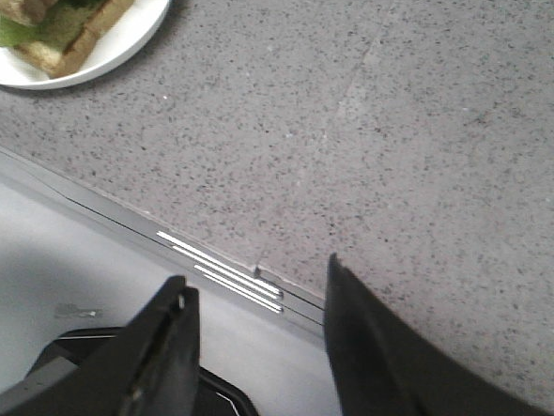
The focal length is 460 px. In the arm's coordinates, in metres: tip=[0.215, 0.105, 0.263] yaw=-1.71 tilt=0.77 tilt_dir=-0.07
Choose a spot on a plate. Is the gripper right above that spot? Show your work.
Plate: pixel (139, 22)
Going straight down, the gripper lands at: (295, 371)
Error right in the image ≈ -0.091 m
Error up in the image ≈ 0.216 m
Image right, in the arm's axes = (cos(yaw), sin(yaw)) = (cos(-1.71), sin(-1.71)) = (-0.139, -0.990)
Image up, in the arm's axes = (-sin(yaw), cos(yaw)) = (0.990, -0.139)
Move = error right · image right + error up · image up = -0.091 · (-0.139, -0.990) + 0.216 · (0.990, -0.139) = (0.226, 0.060) m
Target = tip + move = (0.215, 0.105) + (0.226, 0.060) = (0.441, 0.165) m
Distance to move = √(0.226² + 0.060²) = 0.234 m
Lined up (within 0.02 m)? 0.234 ≥ 0.02, so no
